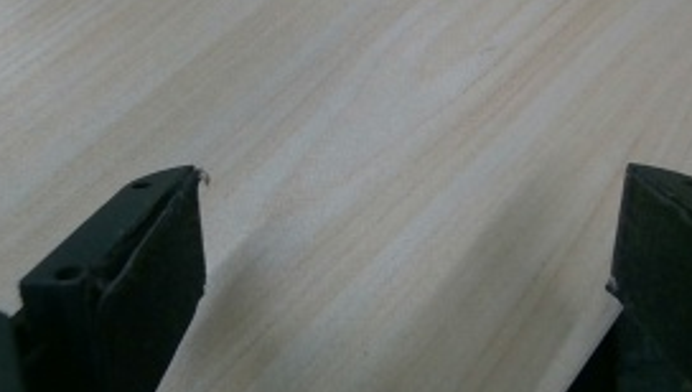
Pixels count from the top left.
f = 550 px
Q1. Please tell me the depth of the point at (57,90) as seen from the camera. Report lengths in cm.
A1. 13.1

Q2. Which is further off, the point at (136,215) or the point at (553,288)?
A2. point at (553,288)

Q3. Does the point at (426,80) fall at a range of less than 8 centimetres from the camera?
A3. No

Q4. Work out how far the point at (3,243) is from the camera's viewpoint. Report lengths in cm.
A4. 11.8

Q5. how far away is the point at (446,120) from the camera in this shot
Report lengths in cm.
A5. 12.7

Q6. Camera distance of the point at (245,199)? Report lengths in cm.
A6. 12.0

